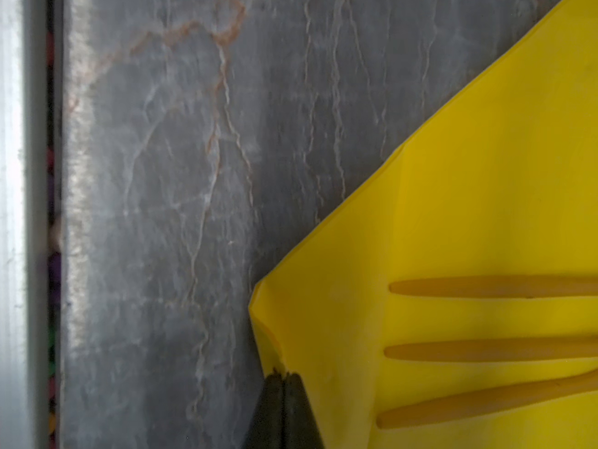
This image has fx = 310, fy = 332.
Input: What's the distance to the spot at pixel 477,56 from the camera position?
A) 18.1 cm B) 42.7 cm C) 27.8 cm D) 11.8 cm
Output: D
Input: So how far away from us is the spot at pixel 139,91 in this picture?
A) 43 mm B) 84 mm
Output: B
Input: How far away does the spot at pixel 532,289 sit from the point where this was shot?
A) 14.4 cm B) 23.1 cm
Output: A
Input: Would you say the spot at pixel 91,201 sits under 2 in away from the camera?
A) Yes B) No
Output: B
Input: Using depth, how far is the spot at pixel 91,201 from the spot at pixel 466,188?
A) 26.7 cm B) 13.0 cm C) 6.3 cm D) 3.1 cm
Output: B
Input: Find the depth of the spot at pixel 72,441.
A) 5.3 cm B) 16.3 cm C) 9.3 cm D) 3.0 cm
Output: C
